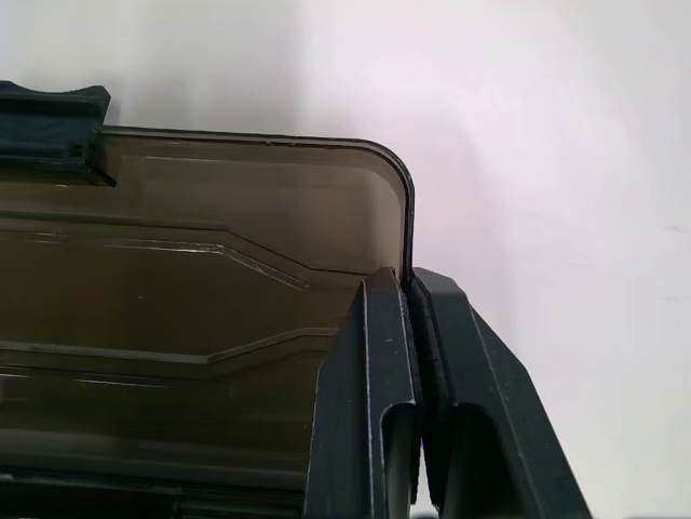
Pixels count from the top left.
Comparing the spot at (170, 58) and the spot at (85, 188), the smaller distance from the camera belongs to the spot at (85, 188).
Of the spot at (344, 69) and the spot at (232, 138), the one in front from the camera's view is the spot at (232, 138).
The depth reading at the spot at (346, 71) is fifteen centimetres.
